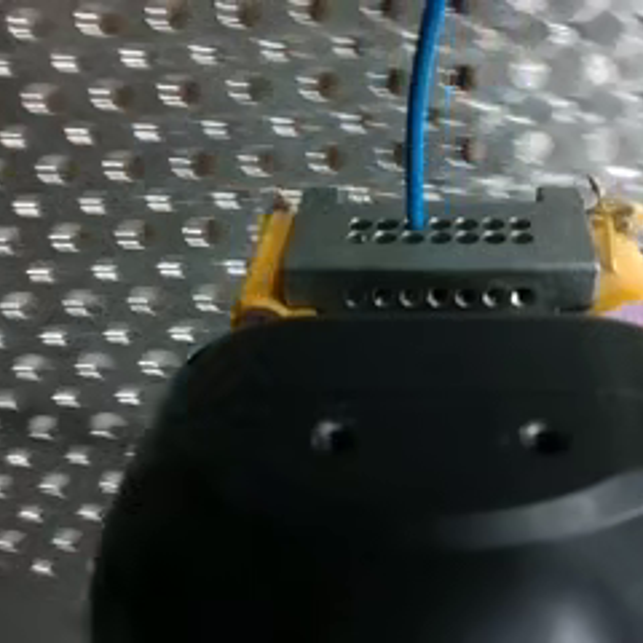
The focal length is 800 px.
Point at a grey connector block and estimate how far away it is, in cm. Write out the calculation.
Position in the image: (502, 258)
Endpoints: (288, 250), (593, 250)
Span in the image = 593 - 288 = 305 px
Real span ~ 4.6 cm
Depth = focal length * real span / span in the image = 800 * 4.6 / 305 = 12.1 cm
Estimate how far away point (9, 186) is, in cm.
24.0
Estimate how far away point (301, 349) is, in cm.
8.9
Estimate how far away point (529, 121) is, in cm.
23.0
